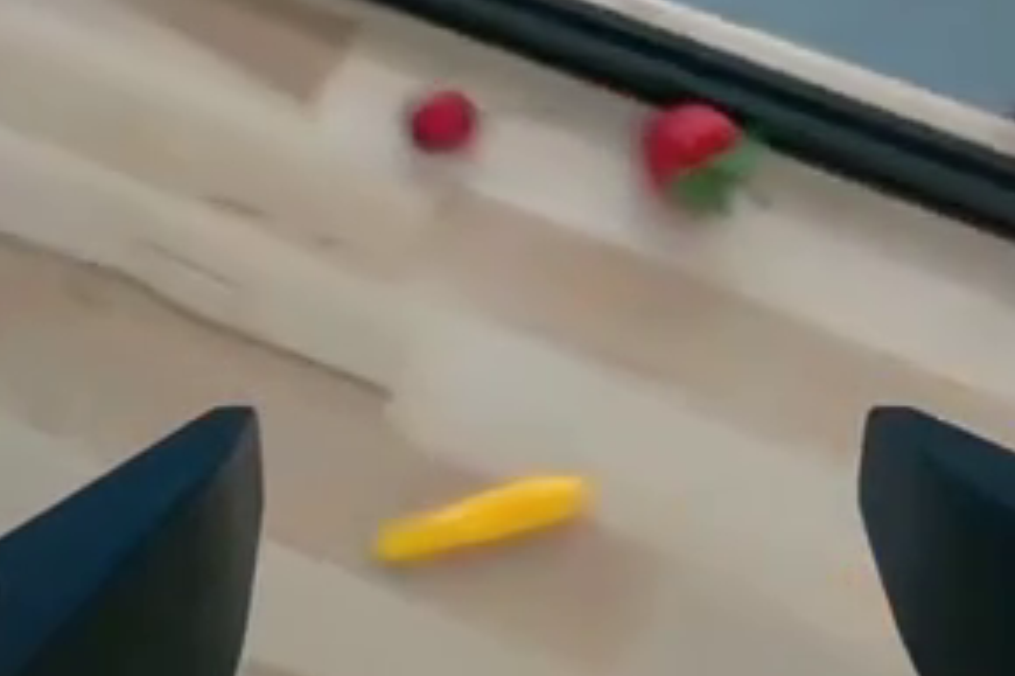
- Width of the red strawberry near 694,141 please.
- 1.4 in
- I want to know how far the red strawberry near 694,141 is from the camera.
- 14.4 in
